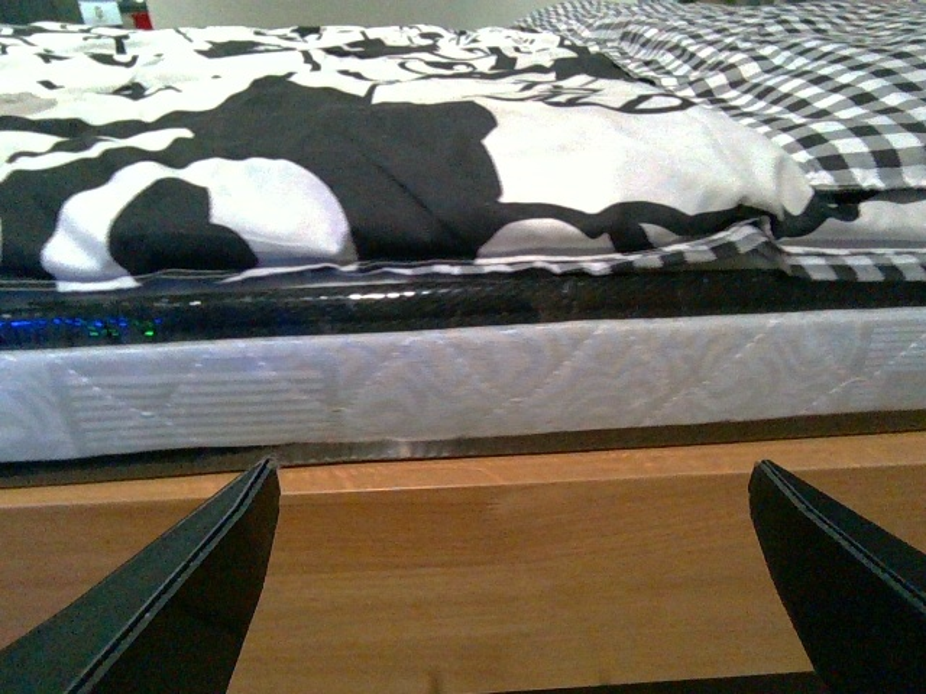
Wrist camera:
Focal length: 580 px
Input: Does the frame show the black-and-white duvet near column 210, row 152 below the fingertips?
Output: no
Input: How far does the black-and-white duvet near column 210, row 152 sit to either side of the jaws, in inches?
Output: left by 4.7 inches
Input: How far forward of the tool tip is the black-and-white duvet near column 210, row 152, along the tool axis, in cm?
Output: 18.7 centimetres
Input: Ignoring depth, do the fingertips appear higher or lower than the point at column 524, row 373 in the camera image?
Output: lower
